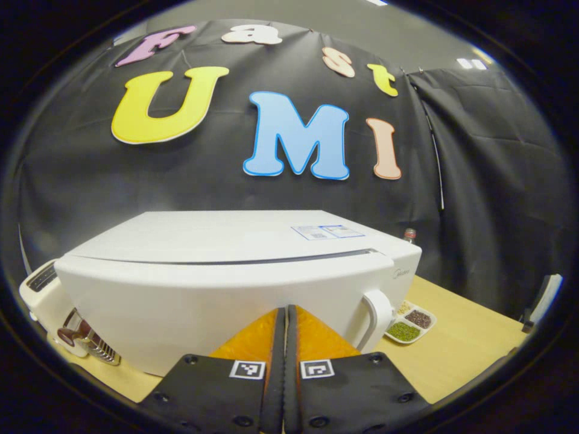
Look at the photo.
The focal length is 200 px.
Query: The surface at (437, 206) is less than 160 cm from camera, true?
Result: yes
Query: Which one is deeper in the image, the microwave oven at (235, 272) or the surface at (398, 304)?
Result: I'd go with the surface at (398, 304).
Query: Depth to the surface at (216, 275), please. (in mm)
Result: It's 126 mm away.
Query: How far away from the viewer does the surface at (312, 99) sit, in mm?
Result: I'd estimate 559 mm.
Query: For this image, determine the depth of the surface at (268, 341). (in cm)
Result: Around 8.8 cm.
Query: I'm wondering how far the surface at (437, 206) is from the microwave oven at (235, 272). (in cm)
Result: Roughly 113.2 cm in a straight line.
